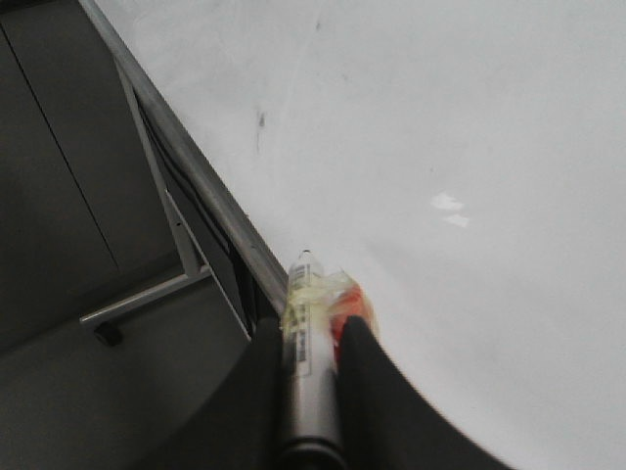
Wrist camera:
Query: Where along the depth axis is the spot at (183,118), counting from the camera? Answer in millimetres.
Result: About 413 mm.
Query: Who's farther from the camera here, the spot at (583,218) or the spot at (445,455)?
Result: The spot at (583,218).
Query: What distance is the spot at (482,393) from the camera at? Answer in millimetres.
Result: About 207 mm.
